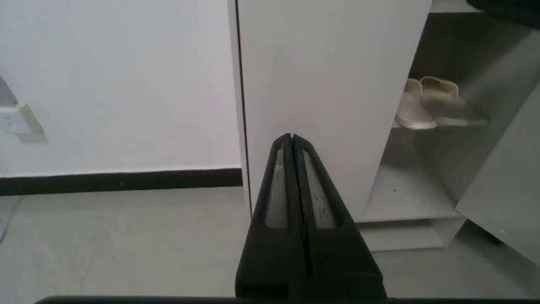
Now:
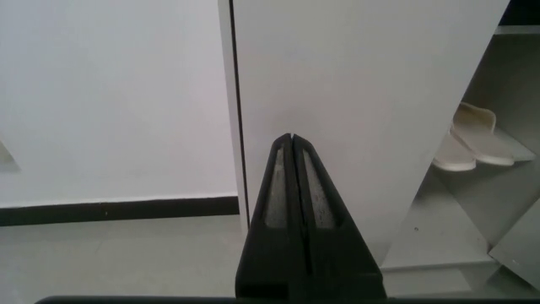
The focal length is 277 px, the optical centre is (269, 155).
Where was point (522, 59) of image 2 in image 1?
[477, 40]
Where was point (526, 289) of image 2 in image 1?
[491, 242]
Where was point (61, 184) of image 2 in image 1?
[83, 155]
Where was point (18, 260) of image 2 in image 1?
[46, 222]
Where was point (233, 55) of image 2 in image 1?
[240, 21]
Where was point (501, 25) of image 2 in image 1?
[443, 5]
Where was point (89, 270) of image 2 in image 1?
[108, 231]
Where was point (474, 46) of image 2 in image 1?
[416, 17]
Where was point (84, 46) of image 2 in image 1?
[112, 29]
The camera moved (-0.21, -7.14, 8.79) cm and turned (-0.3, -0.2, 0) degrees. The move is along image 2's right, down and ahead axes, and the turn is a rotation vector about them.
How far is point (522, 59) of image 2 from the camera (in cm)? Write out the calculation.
Match in image 1: (477, 40)
Lens distortion: small
Corrected for the turn = (477, 40) rotated by (0.3, 0.2, 0) degrees = (479, 38)
Parallax in x = 479 - 522 = -43 px
Pixels from centre = 479 - 269 = 210 px
Depth = (focal length * move right - pixels from centre * move ahead) / parallax = (277 * (-0.21) - 210 * 8.79) / (-43) = (-58.17 - 1845.9) / (-43) = -1904.07 / (-43) = 44.3 cm
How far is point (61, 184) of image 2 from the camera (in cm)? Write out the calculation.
Match in image 1: (83, 155)
Lens distortion: small
Corrected for the turn = (83, 155) rotated by (0.3, 0.2, 0) degrees = (84, 154)
Parallax in y = 154 - 184 = -30 px
Pixels from centre = 154 - 155 = -1 px
Depth = (focal length * move down - pixels from centre * move ahead) / parallax = (277 * (-7.14) - (-1) * 8.79) / (-30) = (-1977.78 - (-8.79)) / (-30) = -1968.99 / (-30) = 65.6 cm
